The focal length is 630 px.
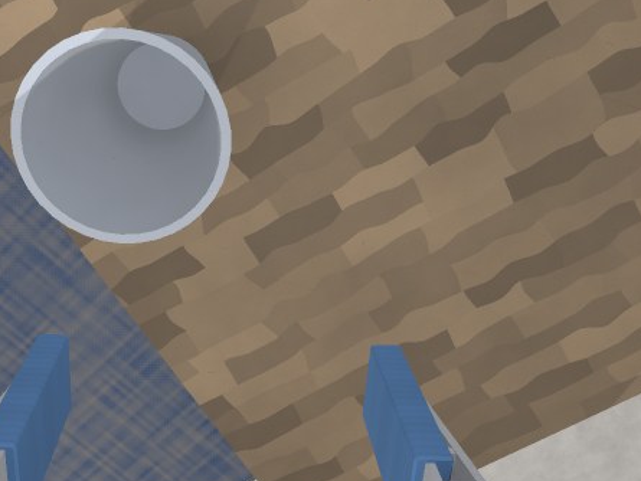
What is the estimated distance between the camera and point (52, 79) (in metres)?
0.184

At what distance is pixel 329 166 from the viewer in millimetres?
305

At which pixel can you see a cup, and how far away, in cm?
(121, 134), 25.7 cm

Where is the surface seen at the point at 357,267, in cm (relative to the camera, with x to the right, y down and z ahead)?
(1.8, 1.3, 32.8)

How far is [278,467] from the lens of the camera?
0.371 metres

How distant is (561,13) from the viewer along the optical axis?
292mm

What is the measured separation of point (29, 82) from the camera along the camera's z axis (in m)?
0.169

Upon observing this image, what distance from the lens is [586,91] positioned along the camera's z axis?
307 millimetres

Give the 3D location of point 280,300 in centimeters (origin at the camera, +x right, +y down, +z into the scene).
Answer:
(-2.2, 3.1, 33.0)

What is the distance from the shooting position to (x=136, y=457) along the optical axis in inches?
14.18

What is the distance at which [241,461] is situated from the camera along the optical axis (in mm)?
369
